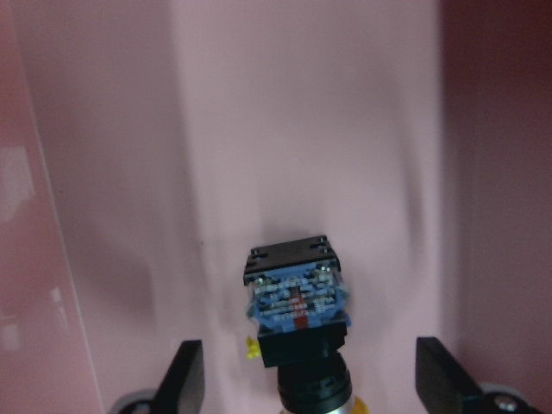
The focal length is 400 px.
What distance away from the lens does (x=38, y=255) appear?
0.169m

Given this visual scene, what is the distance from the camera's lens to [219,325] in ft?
0.581

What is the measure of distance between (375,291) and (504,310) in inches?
2.27

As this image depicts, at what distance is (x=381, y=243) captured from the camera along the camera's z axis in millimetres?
167

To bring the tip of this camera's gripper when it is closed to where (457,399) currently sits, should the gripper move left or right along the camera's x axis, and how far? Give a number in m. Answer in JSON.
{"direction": "right", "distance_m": 0.039}

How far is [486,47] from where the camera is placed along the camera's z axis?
148mm

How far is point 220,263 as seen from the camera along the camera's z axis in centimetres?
17.0

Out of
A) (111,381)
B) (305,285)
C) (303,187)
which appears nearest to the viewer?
(305,285)

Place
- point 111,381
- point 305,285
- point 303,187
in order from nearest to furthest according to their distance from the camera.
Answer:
1. point 305,285
2. point 303,187
3. point 111,381

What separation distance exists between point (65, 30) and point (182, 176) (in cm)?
6.8

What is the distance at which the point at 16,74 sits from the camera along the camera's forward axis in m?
0.151

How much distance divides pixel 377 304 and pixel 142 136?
0.120 m

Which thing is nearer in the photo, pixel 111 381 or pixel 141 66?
pixel 141 66

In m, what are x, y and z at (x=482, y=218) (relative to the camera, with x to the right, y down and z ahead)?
(0.084, 0.004, 0.164)

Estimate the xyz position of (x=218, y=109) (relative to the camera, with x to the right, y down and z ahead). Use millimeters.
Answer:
(-23, -38, 154)

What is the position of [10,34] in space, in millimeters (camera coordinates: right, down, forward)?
(-99, -64, 148)

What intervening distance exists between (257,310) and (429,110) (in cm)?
9.9

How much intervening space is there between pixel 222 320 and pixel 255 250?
0.038 m

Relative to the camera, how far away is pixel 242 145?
0.158m

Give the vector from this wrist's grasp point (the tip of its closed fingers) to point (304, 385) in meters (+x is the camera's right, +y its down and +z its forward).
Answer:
(-0.002, 0.008, -0.012)

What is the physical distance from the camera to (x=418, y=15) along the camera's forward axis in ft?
0.478

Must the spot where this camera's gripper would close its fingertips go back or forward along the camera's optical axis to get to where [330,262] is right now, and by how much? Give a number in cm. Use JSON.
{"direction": "back", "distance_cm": 2.0}

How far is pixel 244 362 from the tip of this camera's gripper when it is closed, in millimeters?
36

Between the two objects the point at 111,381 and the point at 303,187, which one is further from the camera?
the point at 111,381

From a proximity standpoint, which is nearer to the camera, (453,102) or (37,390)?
(453,102)

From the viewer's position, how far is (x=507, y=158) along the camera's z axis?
158mm

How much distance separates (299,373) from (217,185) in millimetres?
79
